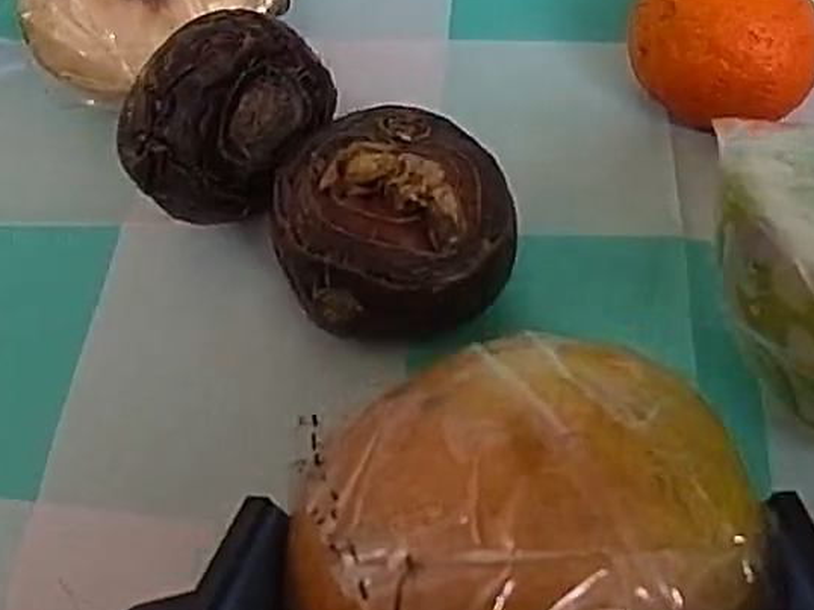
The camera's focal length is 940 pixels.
From the camera's view, would pushing the dark fruit at (392,220) on its right side make it slide toward the wrapped fruit at (522,566)? no
If both were the same real size, which would look bigger in the photo: the dark fruit at (392,220) or the wrapped fruit at (522,566)? the wrapped fruit
A shout from the camera bounces off each object. Which of the dark fruit at (392,220) or the wrapped fruit at (522,566) sends its echo back slower? the dark fruit
If a pointer landed on the wrapped fruit at (522,566) when it was meant for the dark fruit at (392,220), which direction would correct it, left or right? left
